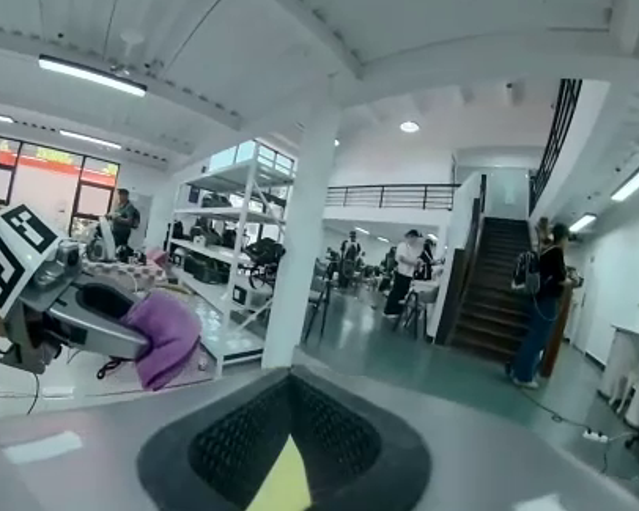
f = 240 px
How far away from the viewer does the spot at (134, 299) sit? Give it in feet. Format: JSON
Answer: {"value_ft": 0.7}
Is the camera closer to the spot at (131, 357) than to the spot at (240, 74)? Format: JSON
Answer: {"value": true}
Would the spot at (233, 308) be more than 3 feet from the camera in this shot? Format: JSON
Answer: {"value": true}
